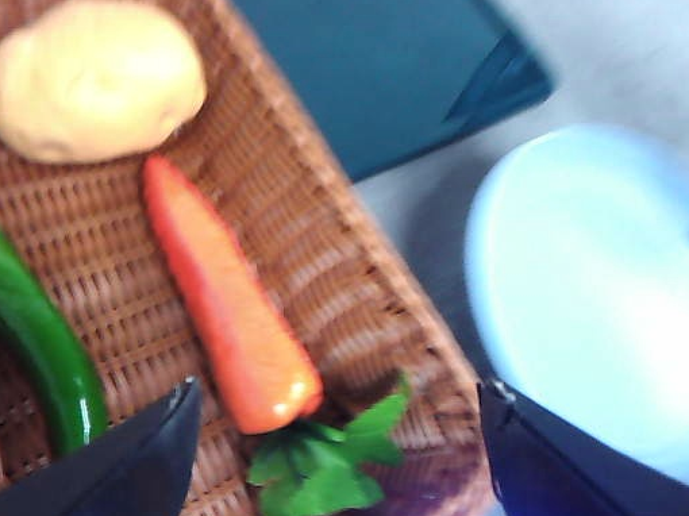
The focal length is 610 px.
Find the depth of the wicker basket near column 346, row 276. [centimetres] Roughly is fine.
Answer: 27 cm.
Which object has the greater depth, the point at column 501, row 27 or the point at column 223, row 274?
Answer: The point at column 501, row 27.
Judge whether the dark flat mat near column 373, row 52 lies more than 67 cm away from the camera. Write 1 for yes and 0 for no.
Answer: 0
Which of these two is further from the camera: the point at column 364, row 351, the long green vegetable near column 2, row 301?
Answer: The point at column 364, row 351.
